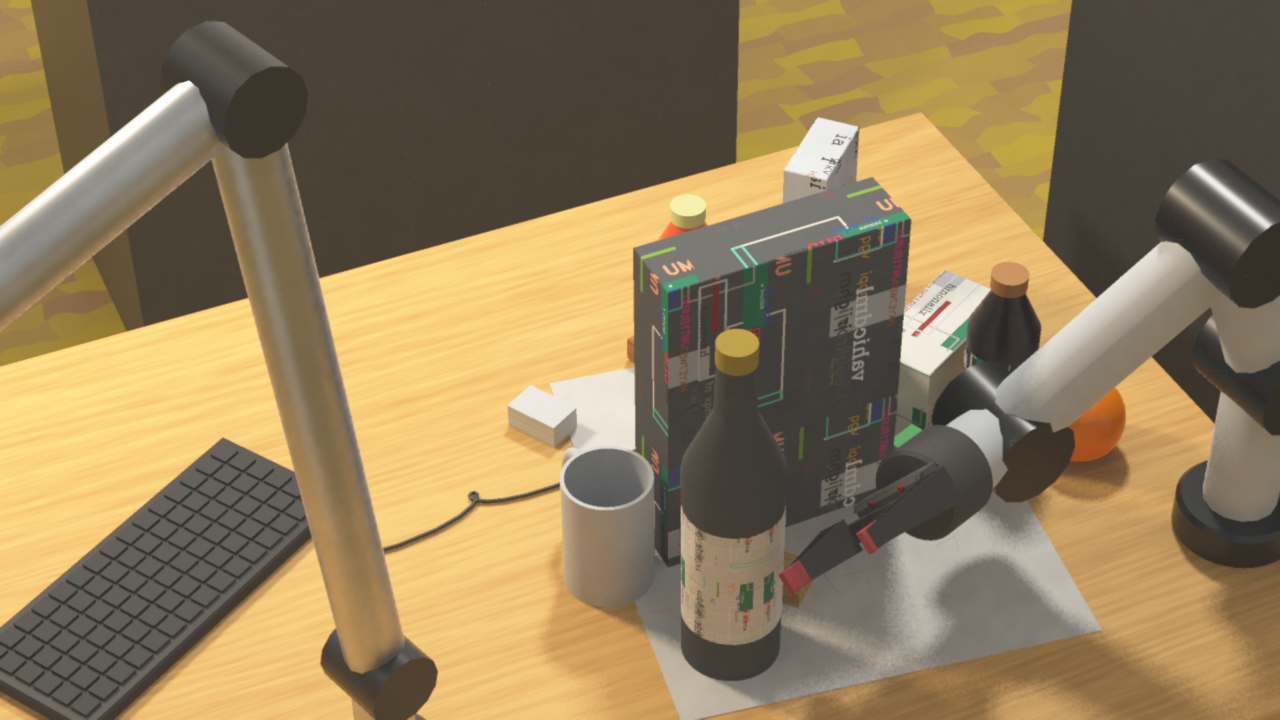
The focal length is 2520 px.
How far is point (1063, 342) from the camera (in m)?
1.858
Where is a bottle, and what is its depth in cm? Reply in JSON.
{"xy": [733, 526], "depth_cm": 179.4}
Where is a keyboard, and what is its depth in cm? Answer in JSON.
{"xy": [153, 586], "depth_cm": 195.7}
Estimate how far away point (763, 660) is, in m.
1.897
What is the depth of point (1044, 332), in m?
2.209
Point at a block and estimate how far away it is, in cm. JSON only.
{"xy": [542, 416], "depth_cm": 209.5}
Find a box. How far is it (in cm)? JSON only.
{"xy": [806, 328], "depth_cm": 189.4}
